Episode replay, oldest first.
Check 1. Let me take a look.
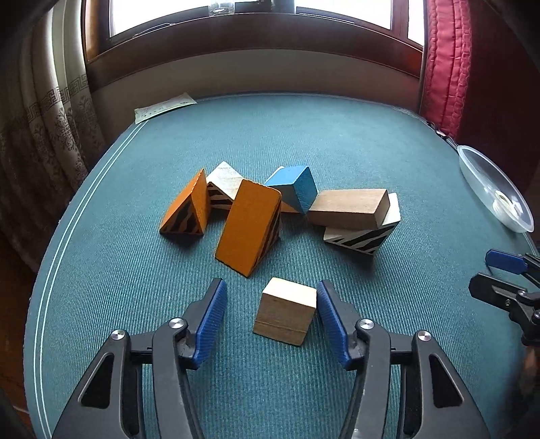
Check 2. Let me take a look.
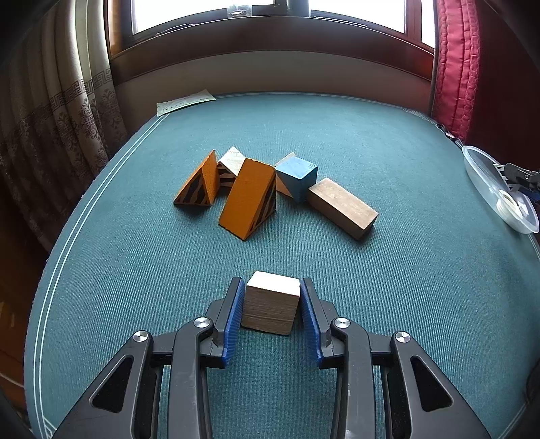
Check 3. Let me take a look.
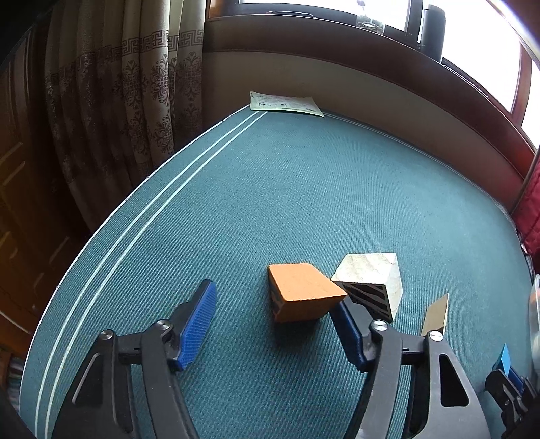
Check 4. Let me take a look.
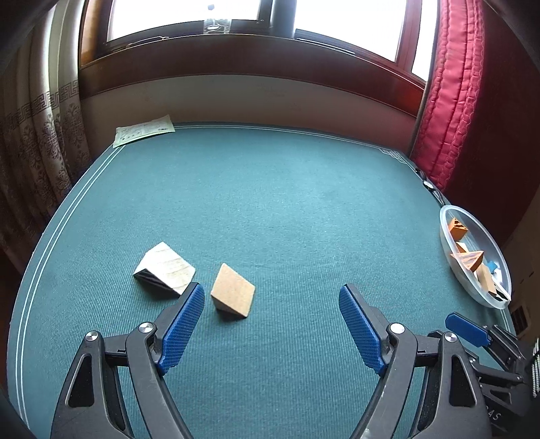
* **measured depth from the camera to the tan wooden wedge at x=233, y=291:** 0.157 meters.
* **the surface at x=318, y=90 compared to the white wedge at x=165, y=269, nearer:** The white wedge at x=165, y=269.
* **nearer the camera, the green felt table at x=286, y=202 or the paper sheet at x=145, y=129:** The green felt table.
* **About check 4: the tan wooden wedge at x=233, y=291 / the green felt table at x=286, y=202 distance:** 0.145 meters.
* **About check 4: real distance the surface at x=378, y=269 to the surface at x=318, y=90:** 0.463 meters.
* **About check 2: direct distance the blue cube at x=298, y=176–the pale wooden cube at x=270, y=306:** 0.104 meters.
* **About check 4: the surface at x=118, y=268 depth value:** 0.165 meters.
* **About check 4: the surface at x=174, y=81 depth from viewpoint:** 0.382 meters.
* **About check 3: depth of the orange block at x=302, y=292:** 0.093 meters.
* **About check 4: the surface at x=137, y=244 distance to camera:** 0.188 meters.
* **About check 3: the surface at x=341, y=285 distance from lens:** 0.133 meters.
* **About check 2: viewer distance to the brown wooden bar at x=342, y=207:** 0.160 meters.
